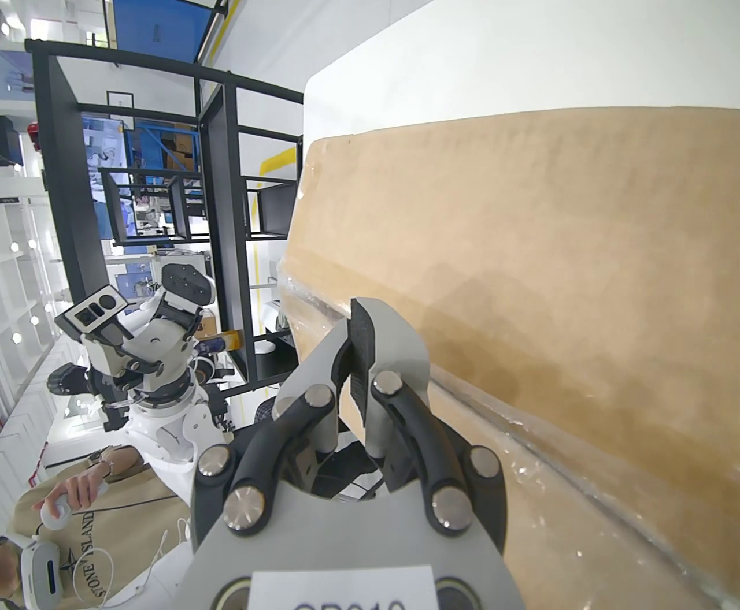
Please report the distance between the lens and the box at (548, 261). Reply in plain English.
Depth: 0.104 m.
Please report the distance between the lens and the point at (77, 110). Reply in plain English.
Depth: 0.592 m.
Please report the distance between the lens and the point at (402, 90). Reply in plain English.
Depth: 0.347 m.
